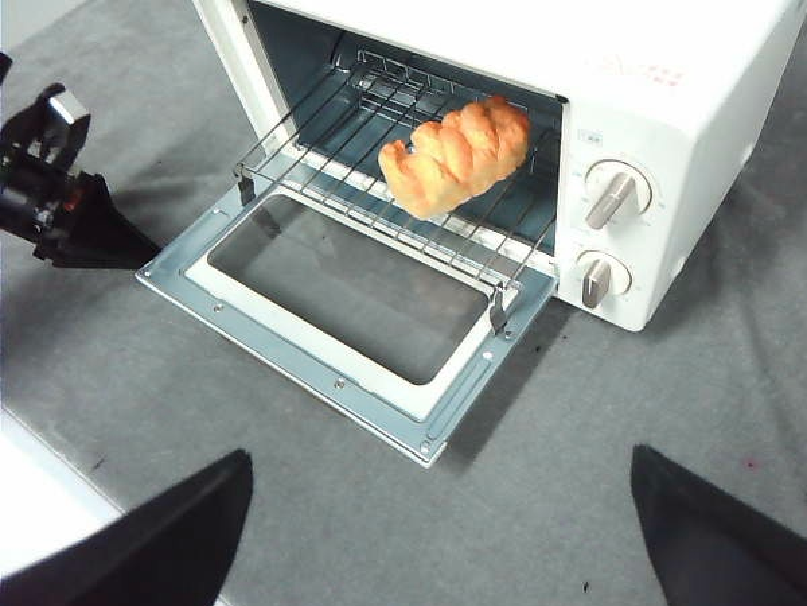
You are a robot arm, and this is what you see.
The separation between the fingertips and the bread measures 31.4 centimeters.
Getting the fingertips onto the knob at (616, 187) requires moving 8.9 centimeters right, 2.3 centimeters up and 20.9 centimeters forward.
